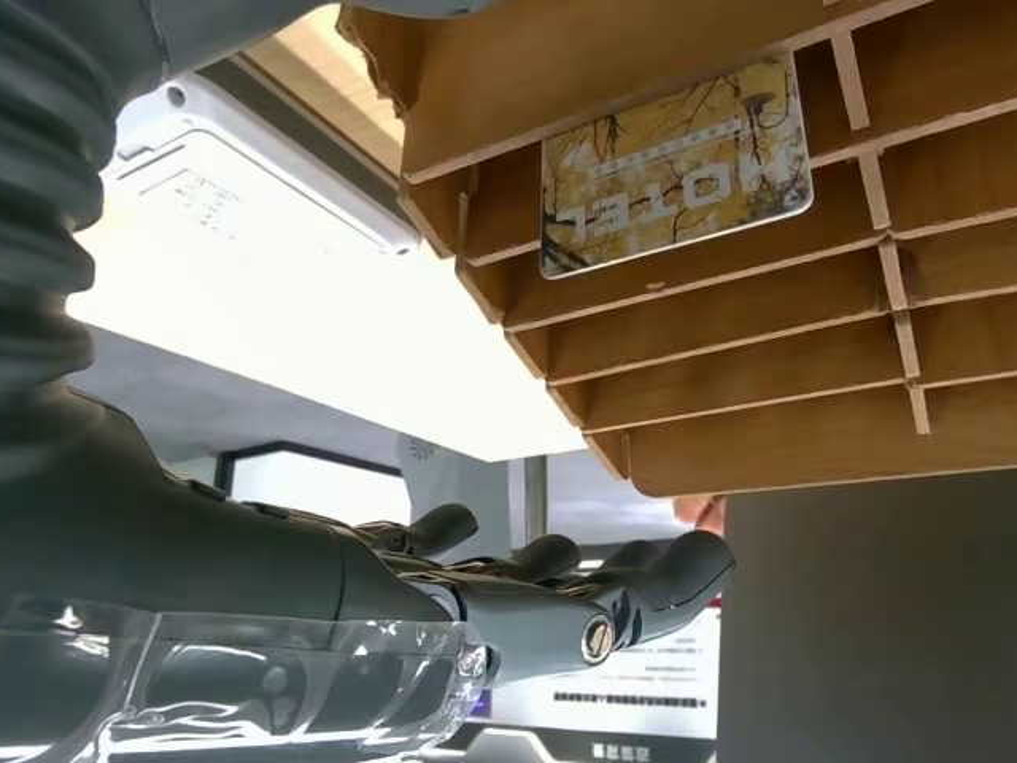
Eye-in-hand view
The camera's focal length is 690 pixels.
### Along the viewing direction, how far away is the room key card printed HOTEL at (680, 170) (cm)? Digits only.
12.9

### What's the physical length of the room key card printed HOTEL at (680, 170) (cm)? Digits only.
5.2

